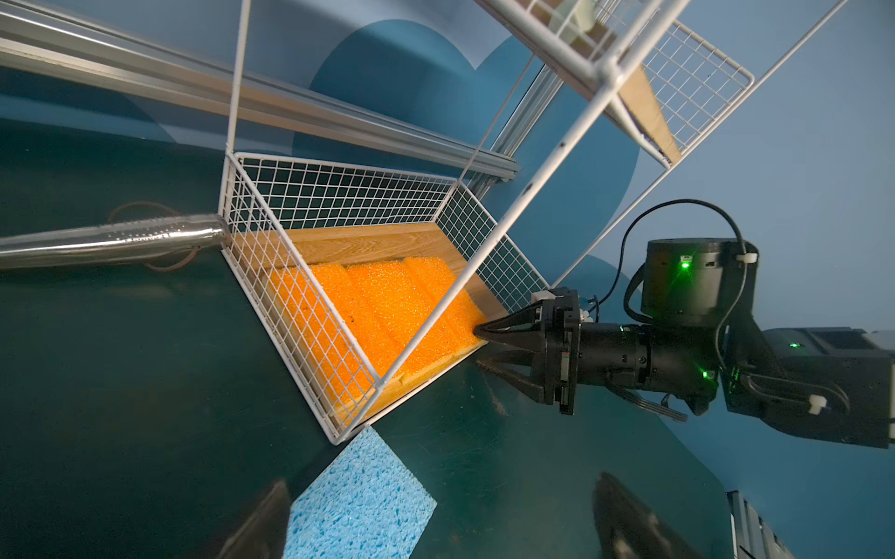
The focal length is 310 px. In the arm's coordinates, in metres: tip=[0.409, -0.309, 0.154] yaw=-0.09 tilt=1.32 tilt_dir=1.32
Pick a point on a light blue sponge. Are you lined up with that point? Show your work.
Light blue sponge: pixel (358, 503)
Going straight down, the gripper lands: below the image
Offset right in the image ≈ 0.016 m
Offset up in the image ≈ 0.029 m
Image right, in the arm's axes = (cos(yaw), sin(yaw)) = (cos(-0.09), sin(-0.09)) = (0.996, -0.090)
Image up, in the arm's axes = (-sin(yaw), cos(yaw)) = (0.090, 0.996)
Move = offset right × image right + offset up × image up = 0.016 × (0.996, -0.090) + 0.029 × (0.090, 0.996) = (0.019, 0.027) m
Goal = tip + move = (0.409, -0.309) + (0.019, 0.027) = (0.428, -0.282) m
Length of the move = √(0.019² + 0.027²) = 0.033 m
Lined up (within 0.02 m)? 0.033 ≥ 0.02, so no
